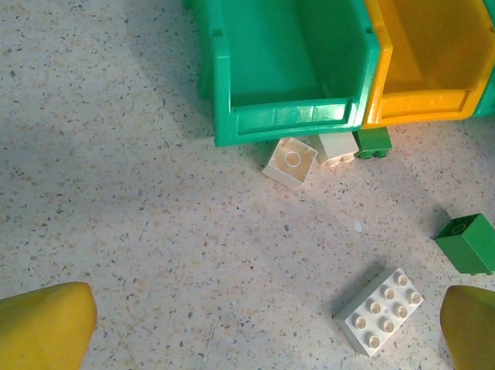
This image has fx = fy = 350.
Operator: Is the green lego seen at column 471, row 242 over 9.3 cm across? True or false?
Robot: False
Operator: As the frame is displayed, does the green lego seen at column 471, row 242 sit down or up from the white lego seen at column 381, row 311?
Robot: up
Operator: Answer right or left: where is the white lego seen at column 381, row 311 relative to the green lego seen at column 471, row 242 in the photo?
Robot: left
